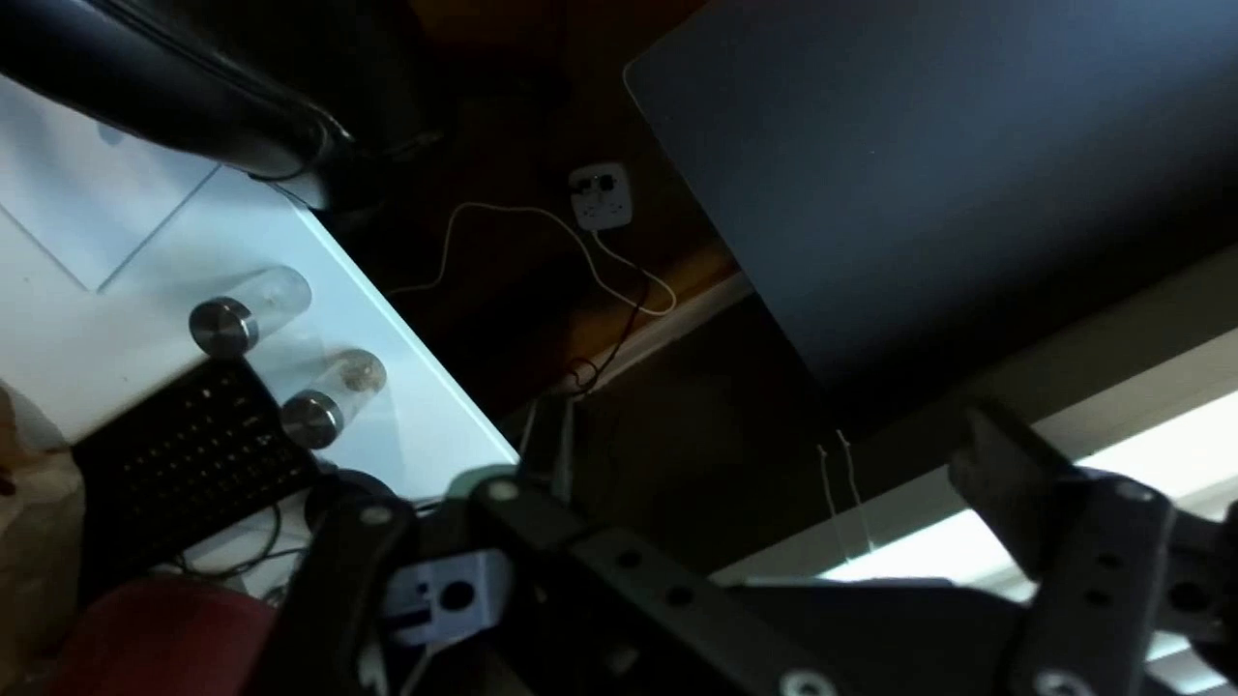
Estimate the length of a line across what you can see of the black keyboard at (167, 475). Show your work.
True size ≈ 13.9 cm
Endpoints: (131, 407), (202, 540)
Apparent size = √((202 - 131)² + (540 - 407)²) = 151 px
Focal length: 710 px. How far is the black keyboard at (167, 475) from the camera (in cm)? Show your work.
Distance = focal length · true size / apparent size = 710 · 13.9 / 151 = 65.4 cm
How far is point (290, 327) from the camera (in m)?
0.597
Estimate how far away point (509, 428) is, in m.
1.386
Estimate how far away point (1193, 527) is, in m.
0.115
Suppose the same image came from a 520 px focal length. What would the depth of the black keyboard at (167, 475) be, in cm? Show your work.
Distance = focal length · true size / apparent size = 520 · 13.9 / 151 = 47.9 cm
